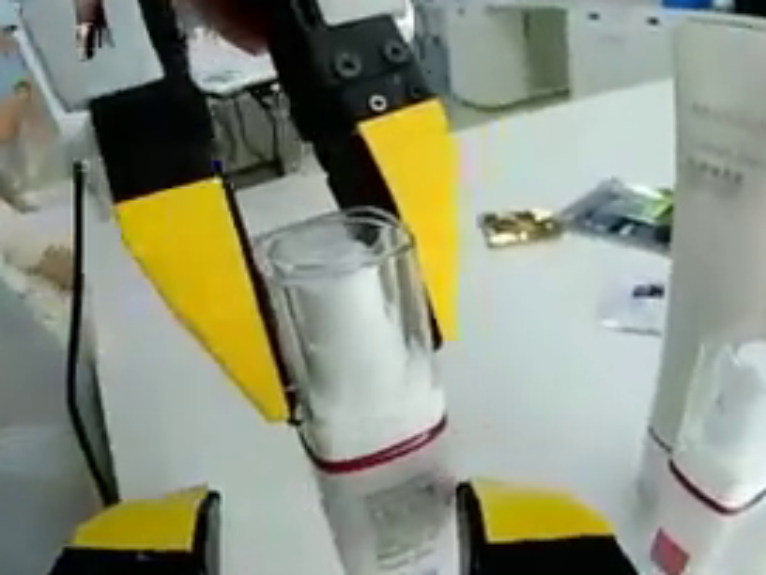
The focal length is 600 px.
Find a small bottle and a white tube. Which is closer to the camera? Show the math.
Small bottle: pixel (342, 277), depth ≈ 9.9 cm
White tube: pixel (750, 80), depth ≈ 13.7 cm
Depths: 9.9 < 13.7
Closer to the camera: small bottle
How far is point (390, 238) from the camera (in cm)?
10.7
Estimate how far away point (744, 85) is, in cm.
13.9
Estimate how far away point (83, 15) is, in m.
0.112
